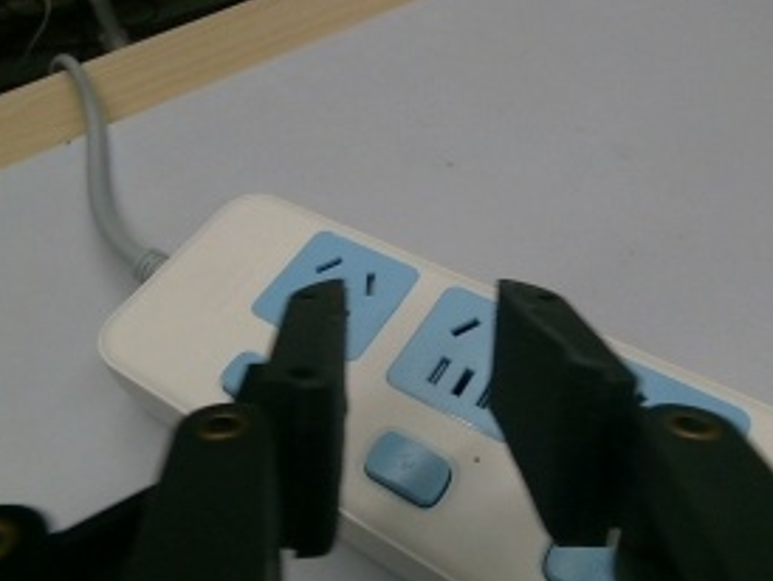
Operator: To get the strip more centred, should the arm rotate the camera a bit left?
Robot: yes
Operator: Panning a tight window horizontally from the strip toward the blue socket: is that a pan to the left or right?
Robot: right
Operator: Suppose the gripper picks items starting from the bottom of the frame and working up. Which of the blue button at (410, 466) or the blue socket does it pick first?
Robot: the blue button
